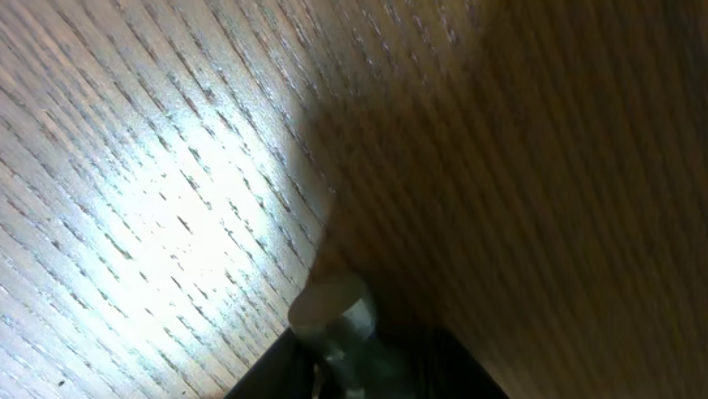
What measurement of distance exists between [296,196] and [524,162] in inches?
1.73

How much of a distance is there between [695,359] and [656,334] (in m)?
0.014

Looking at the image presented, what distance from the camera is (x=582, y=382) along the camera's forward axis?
99 mm

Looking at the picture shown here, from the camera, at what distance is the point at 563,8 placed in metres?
0.068

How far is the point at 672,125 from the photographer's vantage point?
7.5 centimetres

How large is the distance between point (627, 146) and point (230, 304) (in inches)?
3.40

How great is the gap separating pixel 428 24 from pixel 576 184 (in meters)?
0.042

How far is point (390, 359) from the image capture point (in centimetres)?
8.7

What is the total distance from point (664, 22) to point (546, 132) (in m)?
0.026

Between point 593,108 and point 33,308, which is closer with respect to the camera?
point 593,108

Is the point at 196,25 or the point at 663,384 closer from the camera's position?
the point at 196,25

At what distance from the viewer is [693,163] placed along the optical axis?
0.255 feet

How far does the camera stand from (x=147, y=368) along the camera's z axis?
0.101m

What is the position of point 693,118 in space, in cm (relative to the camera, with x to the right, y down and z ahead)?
(6.3, -1.5, 7.5)

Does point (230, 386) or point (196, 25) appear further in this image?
point (230, 386)

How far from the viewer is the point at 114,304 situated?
0.094 m

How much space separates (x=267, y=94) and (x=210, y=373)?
0.221ft

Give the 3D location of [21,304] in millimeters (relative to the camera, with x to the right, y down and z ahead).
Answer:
(-72, 23, 95)

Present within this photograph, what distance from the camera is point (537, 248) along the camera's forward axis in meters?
0.086

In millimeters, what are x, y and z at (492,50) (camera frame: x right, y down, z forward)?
(24, -26, 71)

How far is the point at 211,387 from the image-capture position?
0.338 feet
